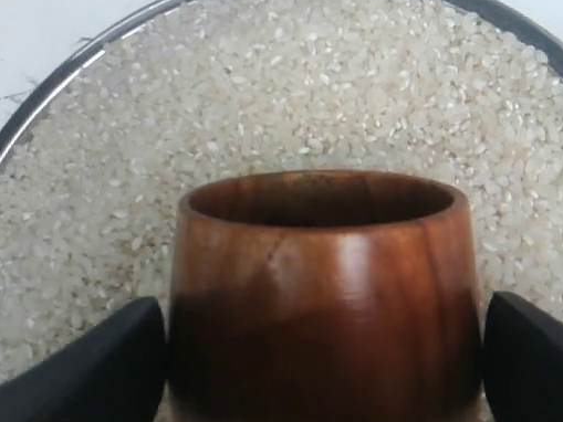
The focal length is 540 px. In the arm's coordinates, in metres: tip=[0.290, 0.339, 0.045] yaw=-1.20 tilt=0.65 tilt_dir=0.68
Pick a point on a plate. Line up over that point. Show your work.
Plate: at (30, 105)
Going straight down, the gripper lands at: (323, 368)
Error right in the picture ≈ -0.118 m
Error up in the picture ≈ 0.091 m
Picture right, in the arm's axes = (cos(yaw), sin(yaw)) = (cos(-1.20), sin(-1.20)) = (0.362, -0.932)
Picture up, in the arm's axes = (-sin(yaw), cos(yaw)) = (0.932, 0.362)
Move = error right · picture right + error up · picture up = -0.118 · (0.362, -0.932) + 0.091 · (0.932, 0.362) = (0.042, 0.143) m
Target = tip + move = (0.290, 0.339) + (0.042, 0.143) = (0.332, 0.482) m
Distance to move = √(0.042² + 0.143²) = 0.149 m
Lined up already (within 0.02 m)? 0.149 ≥ 0.02, so no
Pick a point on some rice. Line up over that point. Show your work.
Rice: at (329, 83)
Going straight down, the gripper lands at: (323, 368)
Error right in the picture ≈ -0.006 m
Error up in the picture ≈ 0.087 m
Picture right, in the arm's axes = (cos(yaw), sin(yaw)) = (cos(-1.20), sin(-1.20)) = (0.362, -0.932)
Picture up, in the arm's axes = (-sin(yaw), cos(yaw)) = (0.932, 0.362)
Move = error right · picture right + error up · picture up = -0.006 · (0.362, -0.932) + 0.087 · (0.932, 0.362) = (0.079, 0.037) m
Target = tip + move = (0.290, 0.339) + (0.079, 0.037) = (0.369, 0.376) m
Distance to move = √(0.079² + 0.037²) = 0.087 m
Lined up already (within 0.02 m)? 0.087 ≥ 0.02, so no
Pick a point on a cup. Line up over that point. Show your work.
Cup: at (323, 305)
Going straight down, the gripper lands at: (323, 368)
Error right in the picture ≈ 0.006 m
Error up in the picture ≈ 0.010 m
Picture right, in the arm's axes = (cos(yaw), sin(yaw)) = (cos(-1.20), sin(-1.20)) = (0.362, -0.932)
Picture up, in the arm's axes = (-sin(yaw), cos(yaw)) = (0.932, 0.362)
Move = error right · picture right + error up · picture up = 0.006 · (0.362, -0.932) + 0.010 · (0.932, 0.362) = (0.011, -0.002) m
Target = tip + move = (0.290, 0.339) + (0.011, -0.002) = (0.301, 0.337) m
Distance to move = √(0.011² + (-0.002)²) = 0.011 m
Lined up already (within 0.02 m)? 0.011 < 0.02, so yes
